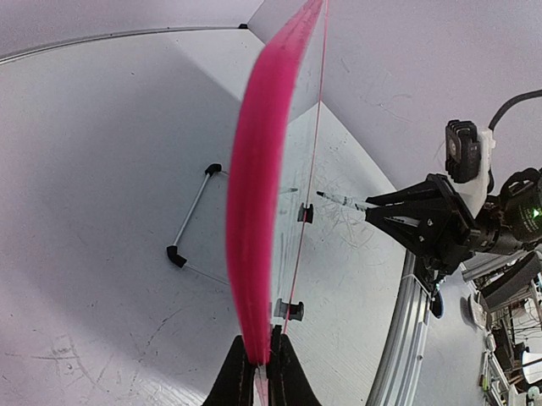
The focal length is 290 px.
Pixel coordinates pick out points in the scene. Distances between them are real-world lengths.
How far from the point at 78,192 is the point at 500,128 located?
867mm

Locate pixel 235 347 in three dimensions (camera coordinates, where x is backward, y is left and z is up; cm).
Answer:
(-7.9, 0.8, -4.5)

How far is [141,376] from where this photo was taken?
212 mm

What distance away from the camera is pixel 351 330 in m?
0.388

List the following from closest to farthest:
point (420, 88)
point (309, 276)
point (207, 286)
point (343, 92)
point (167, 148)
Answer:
point (207, 286) → point (167, 148) → point (309, 276) → point (420, 88) → point (343, 92)

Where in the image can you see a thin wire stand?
(173, 252)

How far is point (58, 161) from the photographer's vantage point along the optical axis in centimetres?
26.1

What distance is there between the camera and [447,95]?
0.596 metres

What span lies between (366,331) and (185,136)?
40.6cm

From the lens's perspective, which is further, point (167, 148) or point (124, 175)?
point (167, 148)

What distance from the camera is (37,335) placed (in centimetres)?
17.5

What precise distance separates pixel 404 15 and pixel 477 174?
0.576m

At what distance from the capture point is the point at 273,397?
2.51 inches

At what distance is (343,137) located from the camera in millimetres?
702

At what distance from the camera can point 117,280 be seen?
0.246m

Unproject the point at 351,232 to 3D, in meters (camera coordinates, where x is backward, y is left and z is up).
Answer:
(-0.510, -0.160, -0.063)

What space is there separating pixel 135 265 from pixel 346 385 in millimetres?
316

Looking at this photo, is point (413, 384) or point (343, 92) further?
point (343, 92)
